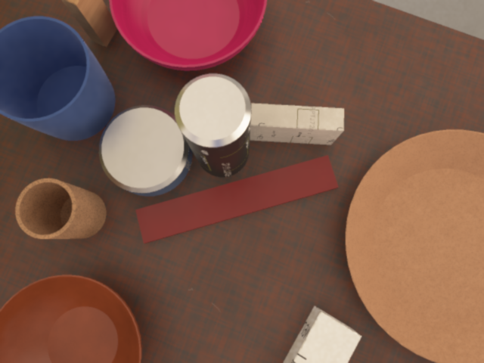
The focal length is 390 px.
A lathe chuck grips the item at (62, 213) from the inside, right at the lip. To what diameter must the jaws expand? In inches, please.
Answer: 1.7 inches
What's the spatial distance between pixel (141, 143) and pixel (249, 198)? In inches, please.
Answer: 4.6 inches
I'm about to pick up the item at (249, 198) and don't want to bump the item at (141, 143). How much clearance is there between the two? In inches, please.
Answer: 0.3 inches
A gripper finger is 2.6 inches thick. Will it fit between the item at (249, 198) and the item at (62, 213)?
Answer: no
